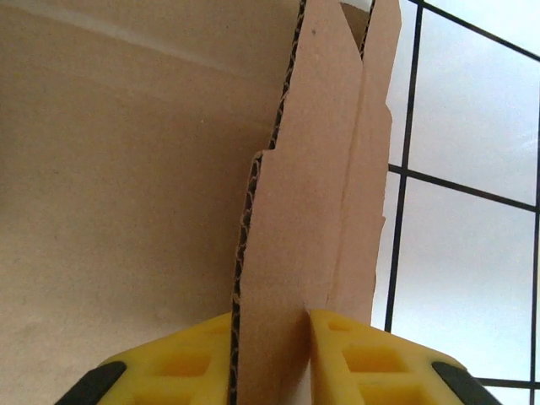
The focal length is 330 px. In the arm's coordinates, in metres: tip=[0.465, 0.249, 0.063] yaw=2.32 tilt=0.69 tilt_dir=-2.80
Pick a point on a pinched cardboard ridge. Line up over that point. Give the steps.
Pinched cardboard ridge: pixel (237, 332)
Spot straight below the gripper: (241, 307)
Error right in the picture ≈ -0.017 m
Error up in the picture ≈ 0.005 m, after correcting for the viewing angle (in raw pixels, the point is below the landing spot)
Picture right, in the arm's axes = (cos(yaw), sin(yaw)) = (cos(2.32), sin(2.32)) = (-0.681, 0.732)
Picture up, in the arm's axes = (-sin(yaw), cos(yaw)) = (-0.732, -0.681)
Move = error right × picture right + error up × picture up = -0.017 × (-0.681, 0.732) + 0.005 × (-0.732, -0.681) = (0.008, -0.016) m
Goal = tip + move = (0.465, 0.249) + (0.008, -0.016) = (0.473, 0.233) m
Distance to move = √(0.008² + (-0.016)²) = 0.018 m
Already lined up (within 0.02 m)? 0.018 < 0.02, so yes
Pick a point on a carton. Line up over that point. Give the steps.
Carton: pixel (139, 105)
Spot straight below the gripper: (241, 307)
Error right in the picture ≈ -0.043 m
Error up in the picture ≈ 0.081 m
Picture right, in the arm's axes = (cos(yaw), sin(yaw)) = (cos(2.32), sin(2.32)) = (-0.681, 0.732)
Picture up, in the arm's axes = (-sin(yaw), cos(yaw)) = (-0.732, -0.681)
Move = error right × picture right + error up × picture up = -0.043 × (-0.681, 0.732) + 0.081 × (-0.732, -0.681) = (-0.030, -0.087) m
Goal = tip + move = (0.465, 0.249) + (-0.030, -0.087) = (0.435, 0.162) m
Distance to move = √((-0.030)² + (-0.087)²) = 0.092 m
Already lined up (within 0.02 m)? 0.092 ≥ 0.02, so no
